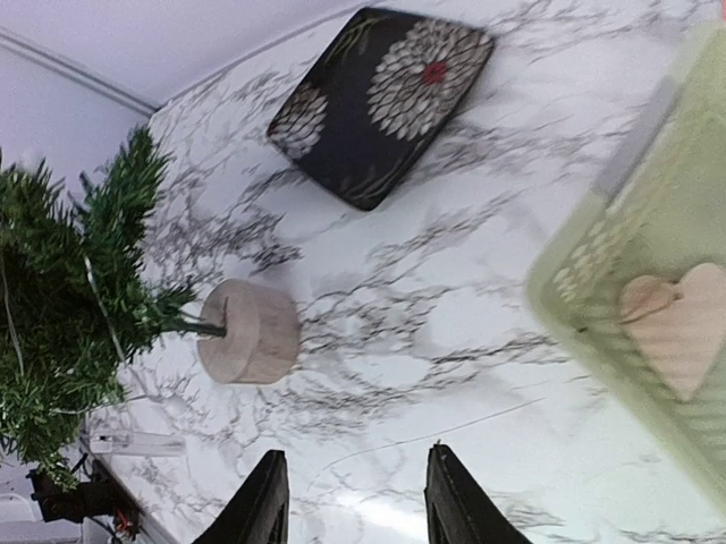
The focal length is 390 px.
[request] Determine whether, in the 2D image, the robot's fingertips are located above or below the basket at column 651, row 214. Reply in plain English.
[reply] The robot's fingertips appear below the basket at column 651, row 214 in the 2D image.
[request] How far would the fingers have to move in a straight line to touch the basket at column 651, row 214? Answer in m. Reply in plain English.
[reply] The basket at column 651, row 214 is located 0.234 metres from the end effector's fingertips.
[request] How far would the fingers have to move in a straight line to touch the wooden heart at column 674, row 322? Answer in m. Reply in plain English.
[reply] The wooden heart at column 674, row 322 is located 0.202 metres from the end effector's fingertips.
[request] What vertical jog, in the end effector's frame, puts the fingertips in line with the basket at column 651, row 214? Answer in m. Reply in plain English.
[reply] In the tool frame, the vertical correction needed to align with the basket at column 651, row 214 is 0.032 metres up.
